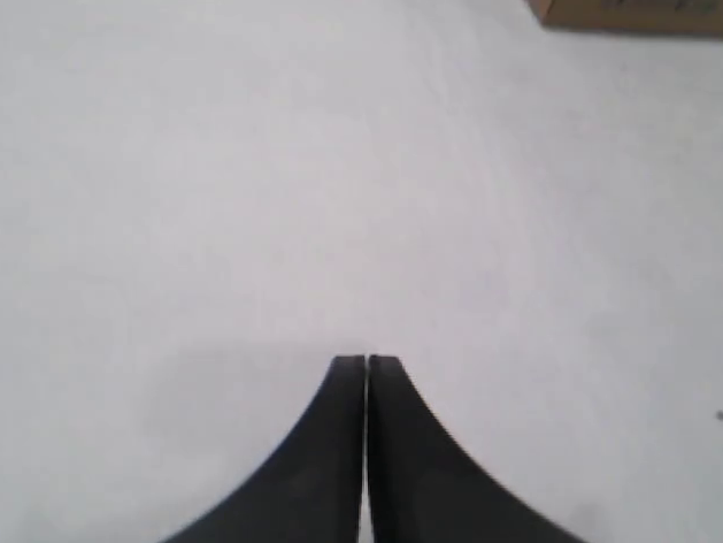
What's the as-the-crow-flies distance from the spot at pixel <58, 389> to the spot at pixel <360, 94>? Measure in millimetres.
281 mm.
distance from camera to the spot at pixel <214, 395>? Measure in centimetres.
23.2 cm.
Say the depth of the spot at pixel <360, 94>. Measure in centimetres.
41.1 cm.
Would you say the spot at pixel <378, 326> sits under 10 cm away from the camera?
No.
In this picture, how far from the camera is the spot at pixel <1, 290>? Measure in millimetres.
255 mm.
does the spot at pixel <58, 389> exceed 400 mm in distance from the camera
No.
